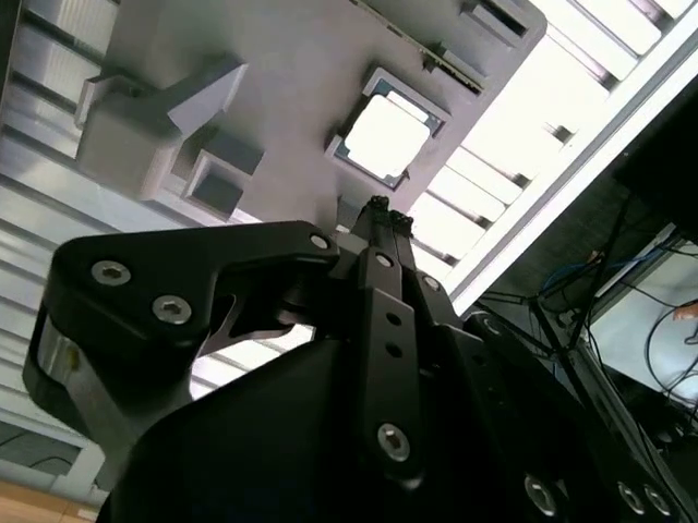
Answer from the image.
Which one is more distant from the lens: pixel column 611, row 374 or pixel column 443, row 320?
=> pixel column 611, row 374
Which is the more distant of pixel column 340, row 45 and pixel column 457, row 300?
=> pixel column 457, row 300
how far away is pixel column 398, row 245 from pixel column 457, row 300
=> 233 millimetres
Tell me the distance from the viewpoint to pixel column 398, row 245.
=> 148 millimetres
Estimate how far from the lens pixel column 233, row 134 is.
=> 287 millimetres
